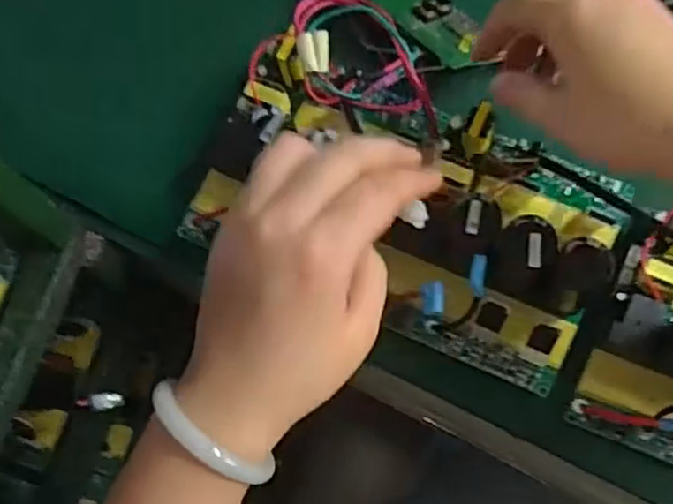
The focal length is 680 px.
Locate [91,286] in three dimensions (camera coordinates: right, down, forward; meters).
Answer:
(-0.179, 0.031, 0.523)

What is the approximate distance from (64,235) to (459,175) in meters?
0.229

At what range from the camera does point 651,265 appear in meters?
0.371

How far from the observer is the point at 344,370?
293 millimetres

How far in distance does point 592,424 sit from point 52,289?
31.9 centimetres

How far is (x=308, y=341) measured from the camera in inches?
10.94

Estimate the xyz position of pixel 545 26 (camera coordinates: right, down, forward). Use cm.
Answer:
(9.6, -9.8, 32.5)

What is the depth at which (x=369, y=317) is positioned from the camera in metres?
0.300

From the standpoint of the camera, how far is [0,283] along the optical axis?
41.2 cm

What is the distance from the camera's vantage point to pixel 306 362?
28.1 centimetres

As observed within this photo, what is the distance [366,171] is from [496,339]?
0.490 feet

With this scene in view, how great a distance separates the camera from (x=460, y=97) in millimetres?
432

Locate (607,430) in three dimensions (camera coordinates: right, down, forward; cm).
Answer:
(15.5, 10.2, 36.2)

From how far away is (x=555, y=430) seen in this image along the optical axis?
0.381 m

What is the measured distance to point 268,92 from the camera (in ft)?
1.417
